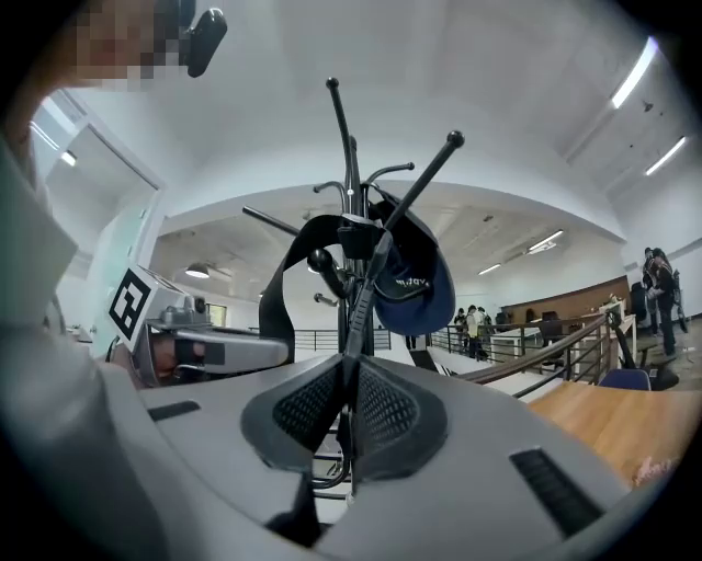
(1) In this image, which is closer: the spot at <308, 201> or the spot at <393, 307>?
Solution: the spot at <393, 307>
(2) I'd like the distance from the camera to the spot at <360, 207>. [m]
Solution: approx. 0.255 metres
(3) Which is at less depth: the spot at <400, 141> or the spot at <440, 324>?
Solution: the spot at <440, 324>
(4) What depth does the camera see the spot at <459, 182> at in m?
Solution: approx. 0.909 metres
(5) So how far away from us is the spot at <267, 182> in this picture in m?
Solution: approx. 0.966 metres
